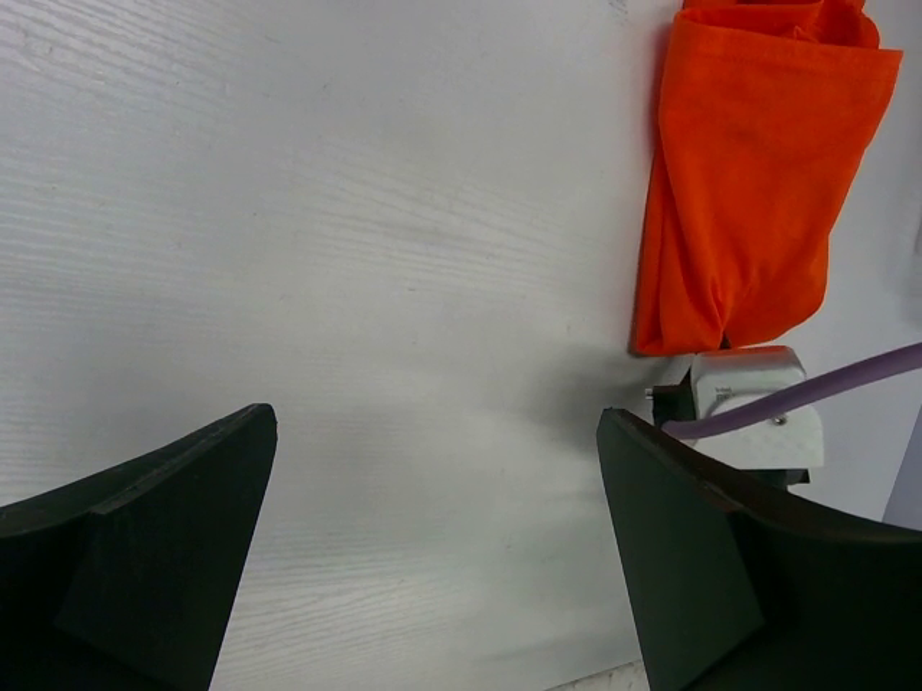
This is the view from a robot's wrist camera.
Where does the orange cloth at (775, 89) sit laterally compared with the fingertips? Answer in inches. Positive means right. 7.0
If the hand keeps moving straight where it points, how far until the fingertips are level with the orange cloth? Answer in inches. 8.7
